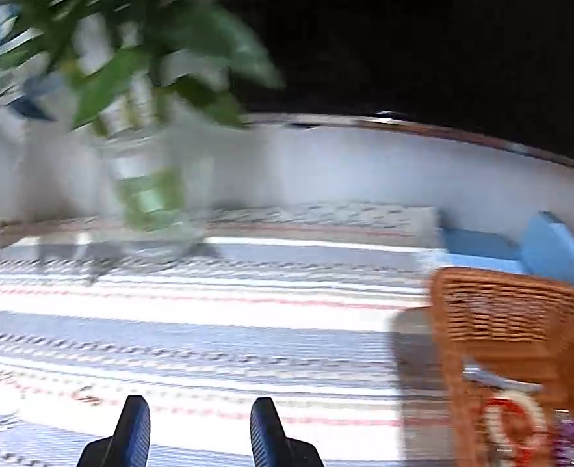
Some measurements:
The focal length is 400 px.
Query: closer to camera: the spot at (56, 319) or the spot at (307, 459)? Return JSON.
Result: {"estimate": "spot at (307, 459)"}
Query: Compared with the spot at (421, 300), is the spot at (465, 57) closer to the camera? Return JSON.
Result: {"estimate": true}
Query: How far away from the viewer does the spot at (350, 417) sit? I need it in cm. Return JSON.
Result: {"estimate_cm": 27.9}
